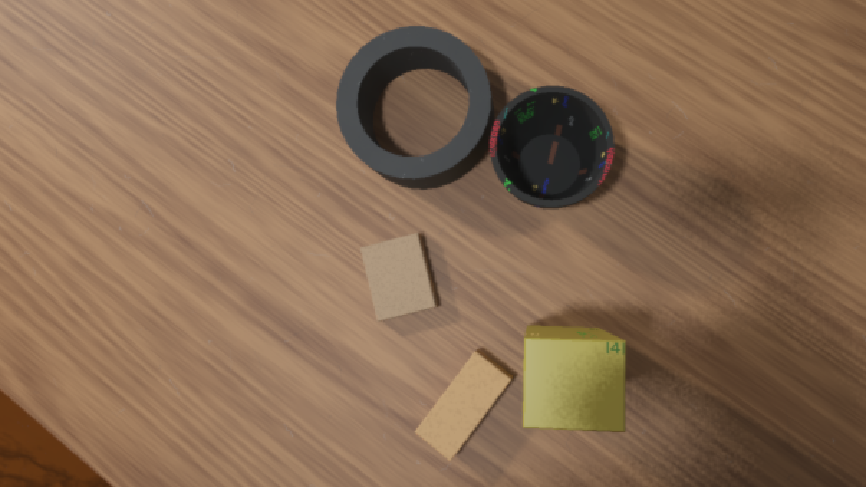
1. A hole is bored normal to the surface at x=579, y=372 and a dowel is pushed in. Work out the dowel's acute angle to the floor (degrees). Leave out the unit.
90
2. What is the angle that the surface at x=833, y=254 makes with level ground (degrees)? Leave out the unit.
0
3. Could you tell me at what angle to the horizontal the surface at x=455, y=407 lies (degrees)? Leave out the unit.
0
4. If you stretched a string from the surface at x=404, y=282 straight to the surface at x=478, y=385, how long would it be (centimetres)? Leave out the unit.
8.7
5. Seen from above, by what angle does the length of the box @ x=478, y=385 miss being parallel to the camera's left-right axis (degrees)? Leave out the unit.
53
